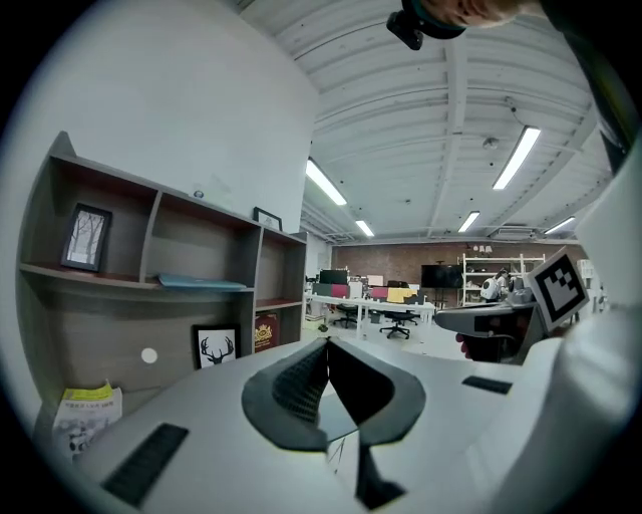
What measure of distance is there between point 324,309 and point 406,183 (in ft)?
10.309

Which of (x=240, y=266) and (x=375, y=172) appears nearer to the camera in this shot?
(x=240, y=266)

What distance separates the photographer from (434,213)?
9.768 feet

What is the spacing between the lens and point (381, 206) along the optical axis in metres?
3.363

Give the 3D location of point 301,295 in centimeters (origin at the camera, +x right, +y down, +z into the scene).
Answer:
(-10.0, 15.6, 66.8)

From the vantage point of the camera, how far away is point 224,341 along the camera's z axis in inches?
16.84

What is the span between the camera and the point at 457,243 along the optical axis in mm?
4099

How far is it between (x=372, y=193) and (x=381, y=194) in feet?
0.638

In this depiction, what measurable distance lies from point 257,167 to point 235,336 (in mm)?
698

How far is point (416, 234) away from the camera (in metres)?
4.571

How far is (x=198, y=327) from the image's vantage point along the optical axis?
14.93 inches

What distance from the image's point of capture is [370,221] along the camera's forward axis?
13.985ft

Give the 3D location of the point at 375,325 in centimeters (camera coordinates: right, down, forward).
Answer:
(132.5, 165.2, 359.6)

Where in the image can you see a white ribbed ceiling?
(400, 120)

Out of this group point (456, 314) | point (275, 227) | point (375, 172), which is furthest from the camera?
point (375, 172)

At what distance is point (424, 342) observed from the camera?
2.359 metres

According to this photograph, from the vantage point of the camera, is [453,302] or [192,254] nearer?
[192,254]

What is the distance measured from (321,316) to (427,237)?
4223mm
